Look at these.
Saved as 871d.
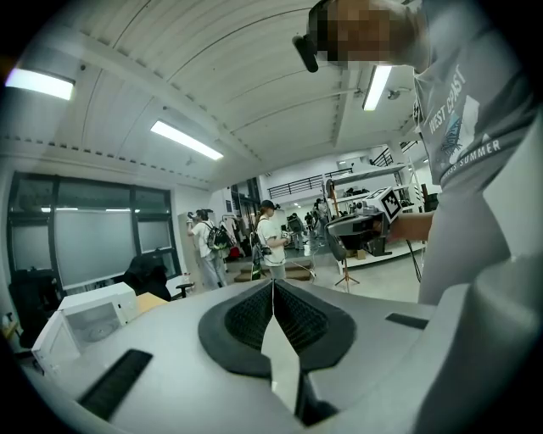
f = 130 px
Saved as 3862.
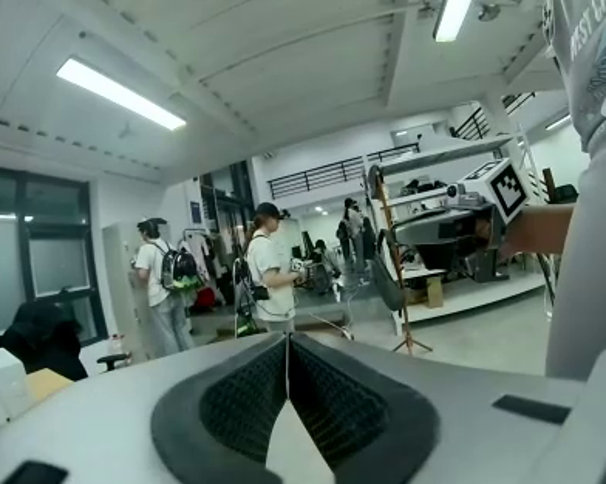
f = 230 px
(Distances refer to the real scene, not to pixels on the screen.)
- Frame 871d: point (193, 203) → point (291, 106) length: 2.88 m
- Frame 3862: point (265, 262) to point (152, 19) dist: 1.82 m
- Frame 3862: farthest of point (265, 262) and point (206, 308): point (206, 308)
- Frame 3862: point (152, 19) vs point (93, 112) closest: point (152, 19)
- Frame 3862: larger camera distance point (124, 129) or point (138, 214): point (138, 214)
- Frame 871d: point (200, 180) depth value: 3.13 m
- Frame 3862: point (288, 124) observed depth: 2.86 m
